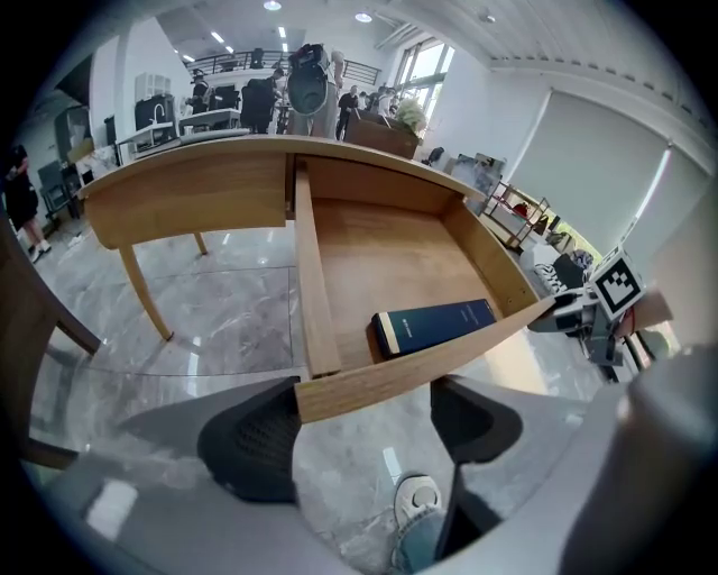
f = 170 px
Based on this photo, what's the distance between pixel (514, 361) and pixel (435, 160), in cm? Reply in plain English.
distance from pixel (514, 361) to pixel (435, 160) is roughly 346.1cm
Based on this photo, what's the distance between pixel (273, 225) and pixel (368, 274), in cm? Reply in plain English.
distance from pixel (273, 225) to pixel (368, 274) is roughly 17.8cm
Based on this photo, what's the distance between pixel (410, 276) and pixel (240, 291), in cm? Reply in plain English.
distance from pixel (410, 276) to pixel (240, 291) is roughly 54.7cm
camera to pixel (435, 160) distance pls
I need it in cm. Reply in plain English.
The estimated depth of pixel (435, 160) from the camera is 255.1cm.
